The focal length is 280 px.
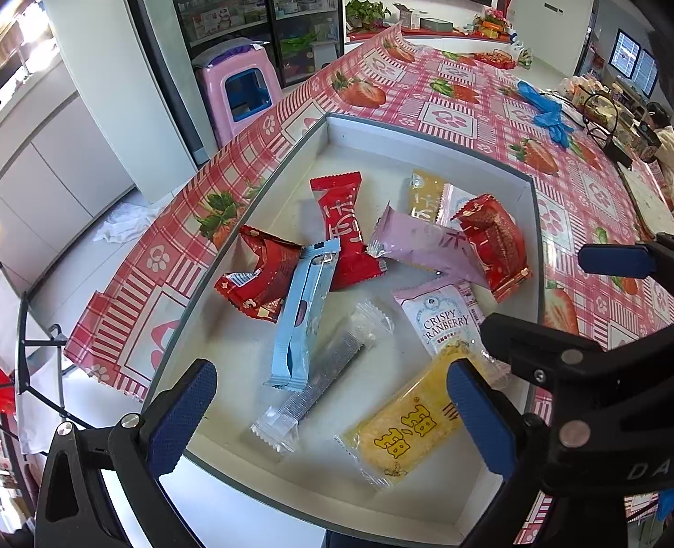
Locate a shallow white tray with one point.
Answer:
(428, 132)

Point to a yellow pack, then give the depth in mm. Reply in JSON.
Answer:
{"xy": [404, 429], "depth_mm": 120}

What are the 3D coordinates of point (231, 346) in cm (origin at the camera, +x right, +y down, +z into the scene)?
(-6.7, 4.6, 16.1)

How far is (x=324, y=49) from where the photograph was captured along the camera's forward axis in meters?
1.246

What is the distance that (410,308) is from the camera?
0.531 ft

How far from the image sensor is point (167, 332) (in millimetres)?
159

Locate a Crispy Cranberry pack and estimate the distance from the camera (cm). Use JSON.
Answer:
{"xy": [445, 320], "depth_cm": 14.8}

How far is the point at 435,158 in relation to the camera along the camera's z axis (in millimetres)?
225

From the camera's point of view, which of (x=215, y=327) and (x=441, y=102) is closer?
(x=215, y=327)

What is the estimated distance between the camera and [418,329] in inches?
6.10

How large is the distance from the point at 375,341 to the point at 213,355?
10.3 centimetres

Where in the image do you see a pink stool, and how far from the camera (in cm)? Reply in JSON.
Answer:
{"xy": [240, 90], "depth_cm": 101.2}

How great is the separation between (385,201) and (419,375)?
0.139 meters

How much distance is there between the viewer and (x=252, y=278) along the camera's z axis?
0.504ft

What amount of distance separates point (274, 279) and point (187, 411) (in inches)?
3.86

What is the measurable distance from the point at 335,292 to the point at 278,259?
4.3cm

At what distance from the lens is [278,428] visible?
0.135m

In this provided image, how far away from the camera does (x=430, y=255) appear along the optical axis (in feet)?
0.533

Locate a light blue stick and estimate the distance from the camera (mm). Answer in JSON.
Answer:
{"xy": [304, 314], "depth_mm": 151}

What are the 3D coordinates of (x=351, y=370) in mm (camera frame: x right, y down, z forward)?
(9, 57, 155)

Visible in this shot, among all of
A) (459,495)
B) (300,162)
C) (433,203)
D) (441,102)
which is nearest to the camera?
(459,495)

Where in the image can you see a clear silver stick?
(320, 375)
